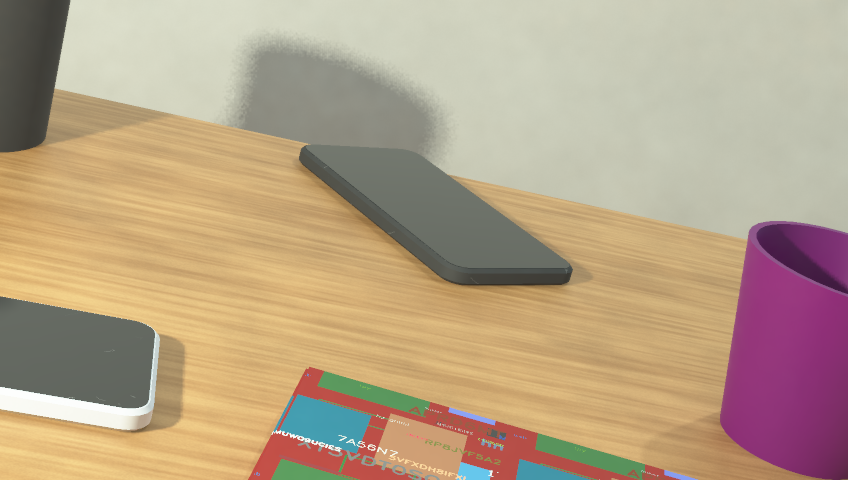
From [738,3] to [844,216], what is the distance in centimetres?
18.3

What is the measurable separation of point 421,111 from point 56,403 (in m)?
0.668

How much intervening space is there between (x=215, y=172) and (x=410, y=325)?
159mm

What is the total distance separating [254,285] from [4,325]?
0.130 meters

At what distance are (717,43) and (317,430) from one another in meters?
0.704

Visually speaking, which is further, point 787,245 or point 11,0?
point 11,0

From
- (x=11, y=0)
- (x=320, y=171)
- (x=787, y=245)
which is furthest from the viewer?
(x=320, y=171)

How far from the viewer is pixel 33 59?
2.361 ft

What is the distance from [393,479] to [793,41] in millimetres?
738

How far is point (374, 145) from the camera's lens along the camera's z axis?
3.824 feet

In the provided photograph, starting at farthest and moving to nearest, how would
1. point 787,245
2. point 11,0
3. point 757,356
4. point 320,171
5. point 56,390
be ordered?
point 320,171, point 11,0, point 787,245, point 757,356, point 56,390

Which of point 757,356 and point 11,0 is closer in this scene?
point 757,356

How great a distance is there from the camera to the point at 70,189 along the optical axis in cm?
70.7

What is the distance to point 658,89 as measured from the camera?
1166 mm

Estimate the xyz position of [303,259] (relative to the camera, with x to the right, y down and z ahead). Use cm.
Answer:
(-5.1, 0.8, 69.9)

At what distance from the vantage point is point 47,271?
623 millimetres

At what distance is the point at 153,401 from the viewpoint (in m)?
0.533

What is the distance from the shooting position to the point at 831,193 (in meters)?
1.203

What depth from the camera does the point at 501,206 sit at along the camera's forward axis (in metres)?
0.835

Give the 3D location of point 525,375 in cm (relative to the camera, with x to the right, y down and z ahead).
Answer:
(3.9, 5.3, 64.4)

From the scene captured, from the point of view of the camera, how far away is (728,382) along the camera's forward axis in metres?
0.640

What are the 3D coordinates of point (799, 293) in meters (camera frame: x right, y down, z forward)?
(0.135, 0.019, 0.596)
